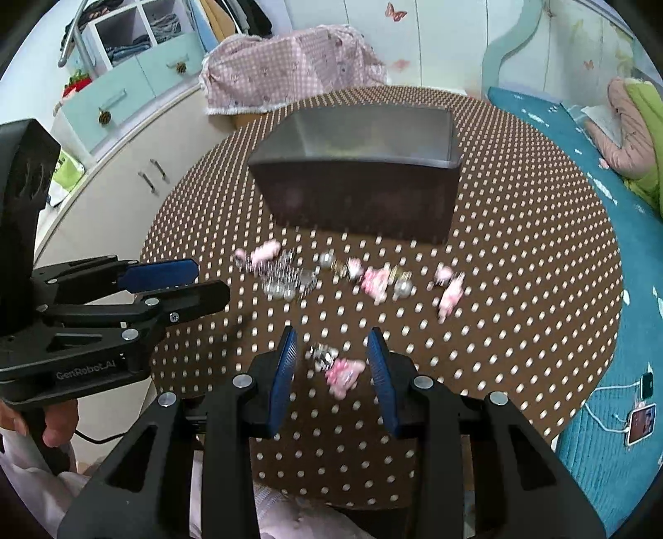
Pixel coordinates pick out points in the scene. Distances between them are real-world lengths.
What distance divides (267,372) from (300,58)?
0.979m

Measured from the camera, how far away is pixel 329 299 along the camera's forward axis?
0.549 ft

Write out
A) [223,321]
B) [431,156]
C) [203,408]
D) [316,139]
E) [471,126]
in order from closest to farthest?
1. [203,408]
2. [223,321]
3. [431,156]
4. [316,139]
5. [471,126]

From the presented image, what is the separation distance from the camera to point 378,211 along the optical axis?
0.540ft

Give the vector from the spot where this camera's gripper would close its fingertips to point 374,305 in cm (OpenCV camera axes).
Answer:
(2.7, -1.5, 2.9)

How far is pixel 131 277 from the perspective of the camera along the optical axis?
126 mm

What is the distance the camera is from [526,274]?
0.143 meters

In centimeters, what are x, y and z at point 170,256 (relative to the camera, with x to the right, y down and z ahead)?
(-16.9, -1.4, 23.1)

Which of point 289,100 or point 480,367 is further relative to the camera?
point 289,100

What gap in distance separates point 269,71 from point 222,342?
101.3 centimetres

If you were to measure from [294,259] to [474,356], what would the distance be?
0.465ft

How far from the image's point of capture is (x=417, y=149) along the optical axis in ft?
0.670

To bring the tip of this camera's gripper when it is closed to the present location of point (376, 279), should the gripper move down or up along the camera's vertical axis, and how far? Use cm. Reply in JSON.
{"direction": "up", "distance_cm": 3.1}

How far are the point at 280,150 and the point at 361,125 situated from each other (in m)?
0.076

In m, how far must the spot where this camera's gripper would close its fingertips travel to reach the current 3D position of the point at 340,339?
0.022

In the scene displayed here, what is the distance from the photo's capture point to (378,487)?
0.096 m

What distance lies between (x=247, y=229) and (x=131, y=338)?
16.8cm

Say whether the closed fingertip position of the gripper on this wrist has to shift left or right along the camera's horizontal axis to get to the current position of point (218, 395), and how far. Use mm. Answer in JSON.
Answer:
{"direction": "left", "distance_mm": 36}

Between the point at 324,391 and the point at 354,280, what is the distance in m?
0.072

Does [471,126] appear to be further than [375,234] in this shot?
Yes

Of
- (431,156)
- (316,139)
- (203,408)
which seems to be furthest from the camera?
(316,139)

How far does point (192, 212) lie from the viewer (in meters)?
0.265

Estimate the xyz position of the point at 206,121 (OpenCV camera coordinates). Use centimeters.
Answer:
(-54.3, -64.9, 88.0)

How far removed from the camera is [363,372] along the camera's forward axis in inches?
5.37

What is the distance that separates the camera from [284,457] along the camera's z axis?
0.375 feet

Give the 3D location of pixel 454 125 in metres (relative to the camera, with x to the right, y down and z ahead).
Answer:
(0.088, -0.103, 0.146)

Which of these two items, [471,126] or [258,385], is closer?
[258,385]
